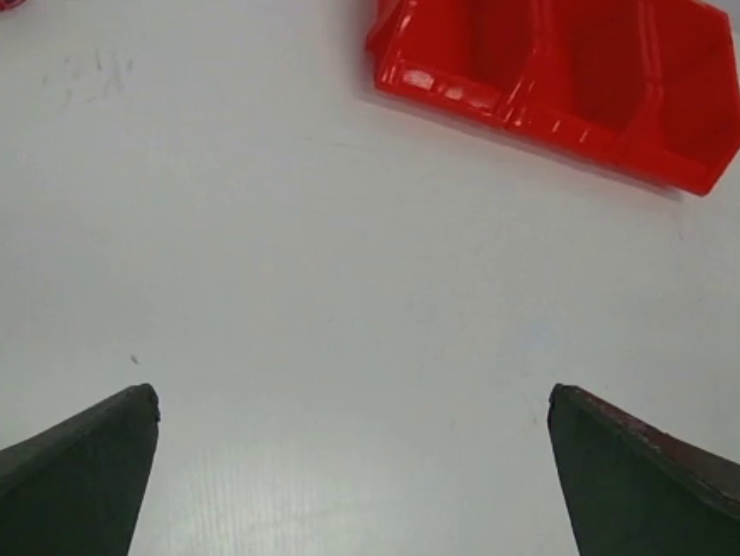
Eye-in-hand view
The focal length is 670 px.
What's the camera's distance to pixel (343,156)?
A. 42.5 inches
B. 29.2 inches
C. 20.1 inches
C
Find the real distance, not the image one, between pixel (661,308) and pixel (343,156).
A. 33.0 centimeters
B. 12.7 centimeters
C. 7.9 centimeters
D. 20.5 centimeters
A
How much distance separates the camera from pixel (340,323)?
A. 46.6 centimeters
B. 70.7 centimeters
A
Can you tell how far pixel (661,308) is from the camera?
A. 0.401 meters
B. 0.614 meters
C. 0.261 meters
B
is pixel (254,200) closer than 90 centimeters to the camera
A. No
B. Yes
B
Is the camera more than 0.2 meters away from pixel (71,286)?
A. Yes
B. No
A
